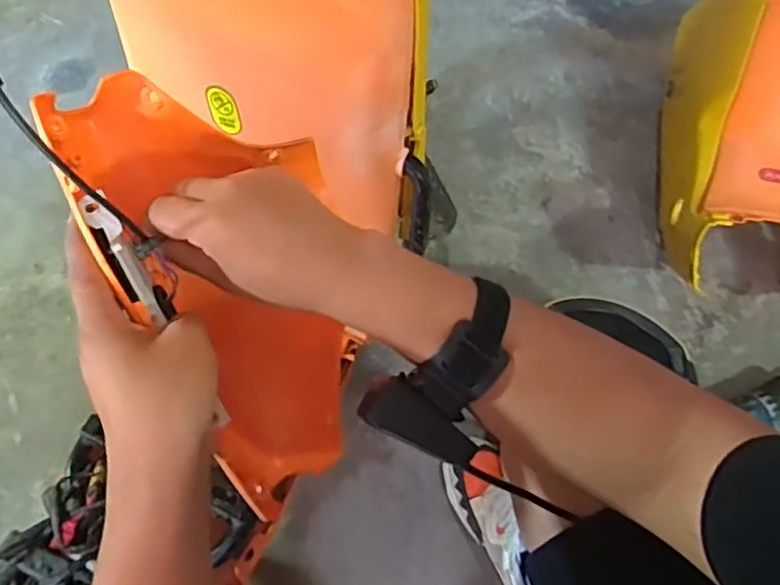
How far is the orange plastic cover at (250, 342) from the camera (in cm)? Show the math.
Edges: (119, 71), (336, 462)
True size ≈ 29.9 cm
Apparent size = √((336 − 119)² + (462 − 71)²) = 447 px
Focal length ≈ 660 px
Depth = focal length × true size / apparent size = 660 × 29.9 / 447 = 44.1 cm
